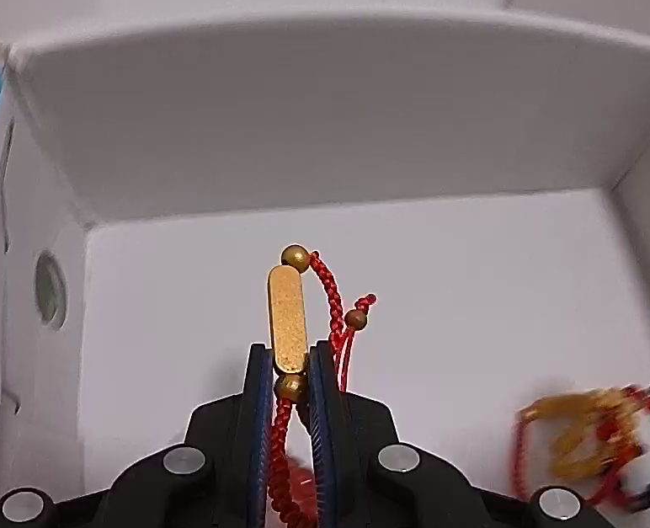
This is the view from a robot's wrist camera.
point (240,180) distance to camera (centimeters): 25
point (166,86) observed depth (centimeters): 19
depth at point (105,152) (centimeters): 21
camera depth of point (168,269) (centimeters): 25
viewer distance to point (471,457) (centimeters): 22
estimated 3D distance, point (471,457) to point (166,86) (centimeters): 21
